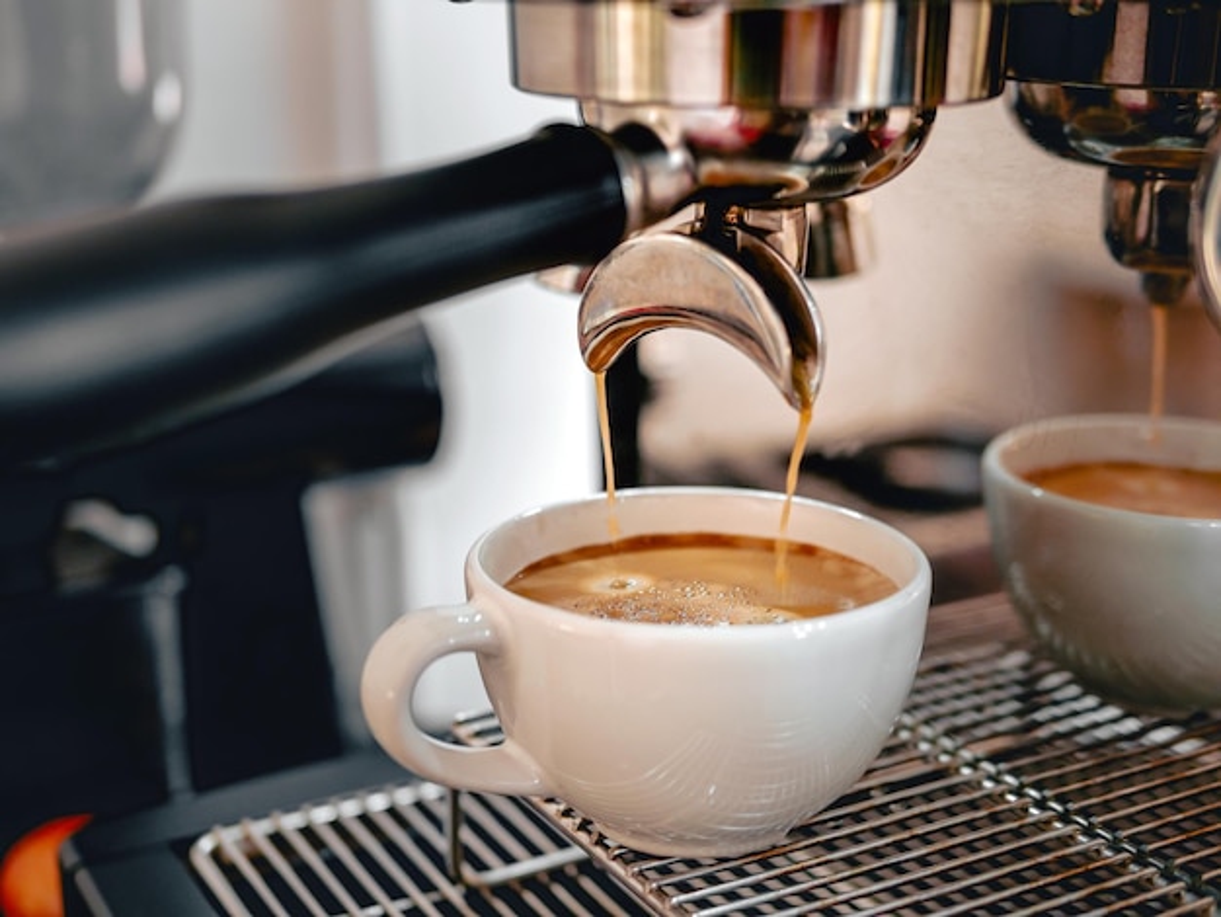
What distance is the stainless steel portafilter spout at (707, 303) from the camera at? A rough figure will do.

Approximately 474 mm

Is the spot at (629, 215) or the spot at (993, 125) the nearer one?

The spot at (629, 215)

What's the depth of the cup handle at (400, 718) in this frame? A rough figure will do.

Approximately 518 mm

Please report the distance between the lens and the spot at (968, 775). A rough figure will do.

Approximately 557 mm

I'd like to know the distance between the white ceramic cup at (666, 683) and the stainless steel portafilter spout at (707, 303). A rough figure will do.

Approximately 78 mm

Please report the distance between the lens and the white ceramic cup at (666, 683). A rough figure will do.

Approximately 494 mm

